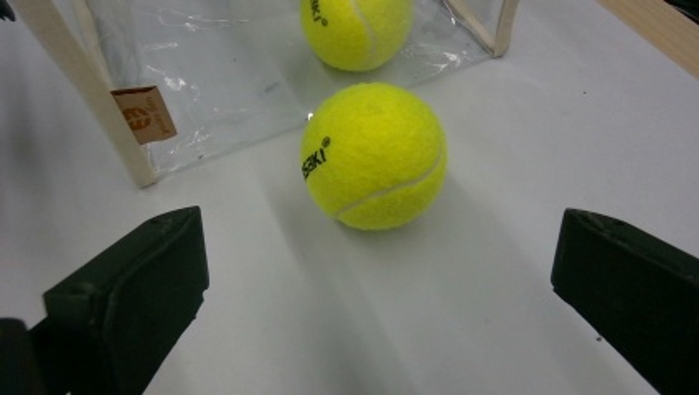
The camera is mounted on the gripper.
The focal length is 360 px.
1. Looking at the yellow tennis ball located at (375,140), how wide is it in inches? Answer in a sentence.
To fit around the yellow tennis ball located at (375,140), the fingers should spread 2.4 in.
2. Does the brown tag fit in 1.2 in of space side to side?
Yes
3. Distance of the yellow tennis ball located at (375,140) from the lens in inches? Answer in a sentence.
Seen from the camera, the yellow tennis ball located at (375,140) lies at a depth of 5.2 in.
